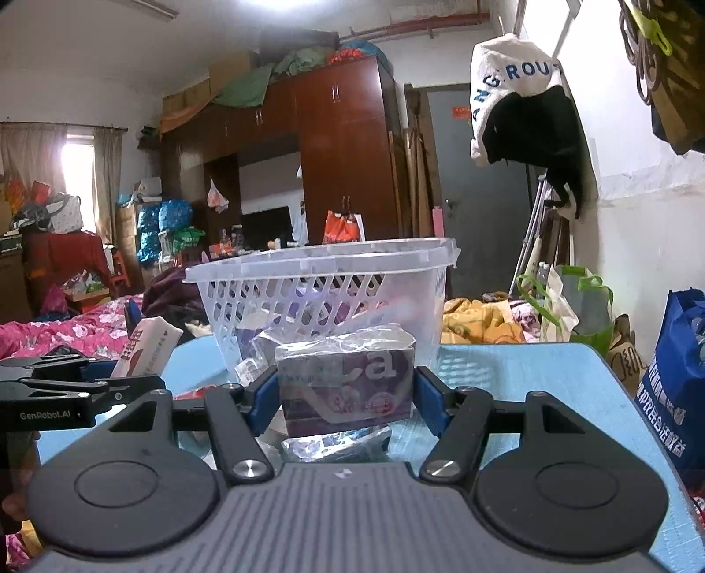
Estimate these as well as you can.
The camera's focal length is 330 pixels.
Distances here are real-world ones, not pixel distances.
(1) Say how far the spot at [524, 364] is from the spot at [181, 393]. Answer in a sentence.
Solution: My estimate is 36.8 cm.
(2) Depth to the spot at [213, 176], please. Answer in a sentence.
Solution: Its depth is about 311.9 cm.
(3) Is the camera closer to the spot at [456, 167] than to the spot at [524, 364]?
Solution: No.
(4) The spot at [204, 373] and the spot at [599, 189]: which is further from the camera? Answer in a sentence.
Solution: The spot at [599, 189] sits farther back.
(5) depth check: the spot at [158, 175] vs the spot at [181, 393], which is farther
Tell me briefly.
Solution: The spot at [158, 175].
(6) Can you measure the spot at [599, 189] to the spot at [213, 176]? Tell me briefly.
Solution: 335.0 cm or so.
